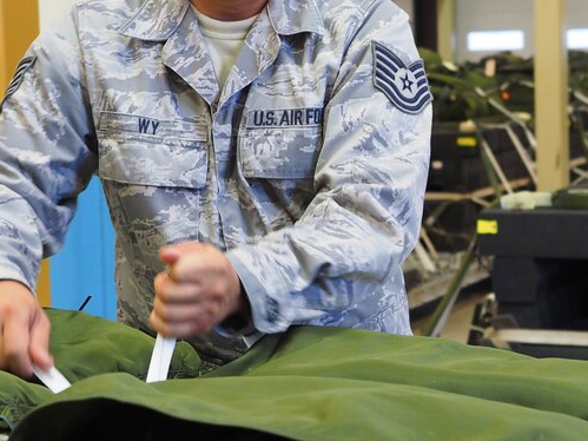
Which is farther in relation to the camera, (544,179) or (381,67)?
(544,179)

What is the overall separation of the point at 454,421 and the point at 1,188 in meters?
0.94

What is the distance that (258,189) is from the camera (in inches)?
76.6

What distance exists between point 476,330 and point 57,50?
11.7ft

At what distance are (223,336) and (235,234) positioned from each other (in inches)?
13.7

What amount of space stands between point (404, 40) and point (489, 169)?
7.93m

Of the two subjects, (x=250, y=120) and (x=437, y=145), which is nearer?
(x=250, y=120)

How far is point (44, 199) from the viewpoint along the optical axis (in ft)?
6.48

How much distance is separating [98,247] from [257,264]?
2.84 m

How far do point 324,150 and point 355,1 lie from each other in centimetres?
25

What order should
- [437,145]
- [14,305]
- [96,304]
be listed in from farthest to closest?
[437,145] > [96,304] > [14,305]

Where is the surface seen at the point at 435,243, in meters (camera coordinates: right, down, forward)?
(0.98, 0.16, 10.31)

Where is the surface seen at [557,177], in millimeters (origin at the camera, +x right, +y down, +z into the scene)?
(2051, -334, 11514)

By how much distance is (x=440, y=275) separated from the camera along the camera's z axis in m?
9.44

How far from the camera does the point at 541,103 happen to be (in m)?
11.6

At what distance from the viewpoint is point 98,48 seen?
199 centimetres

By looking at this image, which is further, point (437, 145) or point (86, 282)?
point (437, 145)

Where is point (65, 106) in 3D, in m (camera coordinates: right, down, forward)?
(-0.30, -0.15, 1.99)

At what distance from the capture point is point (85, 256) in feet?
14.2

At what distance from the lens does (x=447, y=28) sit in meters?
23.0

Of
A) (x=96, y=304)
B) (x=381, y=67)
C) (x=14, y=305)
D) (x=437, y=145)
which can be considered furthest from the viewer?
(x=437, y=145)

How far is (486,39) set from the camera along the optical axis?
23.1 meters

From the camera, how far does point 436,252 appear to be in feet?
33.3
